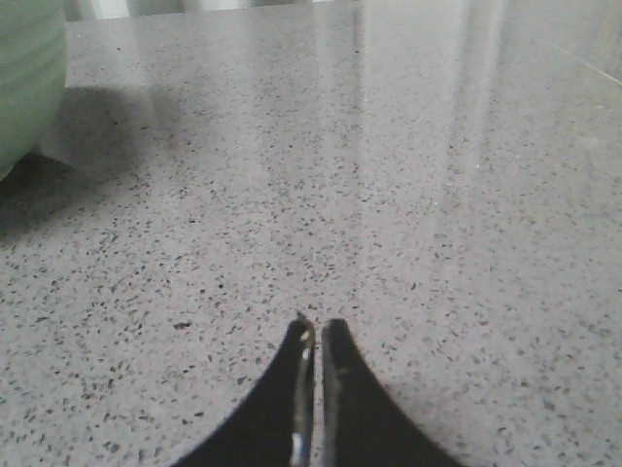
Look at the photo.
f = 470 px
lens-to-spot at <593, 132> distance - 28.1 cm
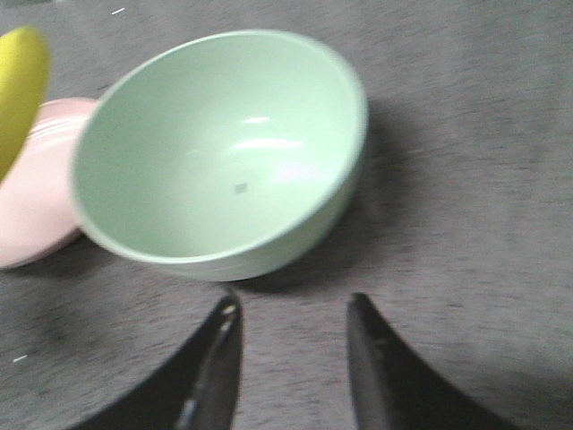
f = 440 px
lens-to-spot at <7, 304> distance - 35.5 cm
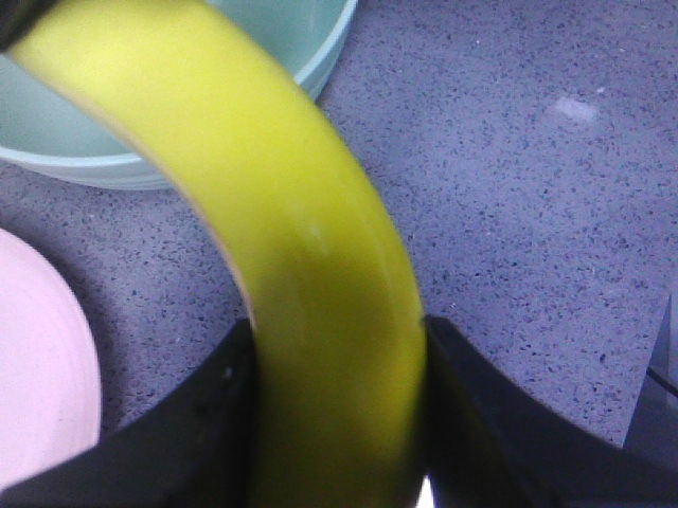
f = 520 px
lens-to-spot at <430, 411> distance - 7.5 cm
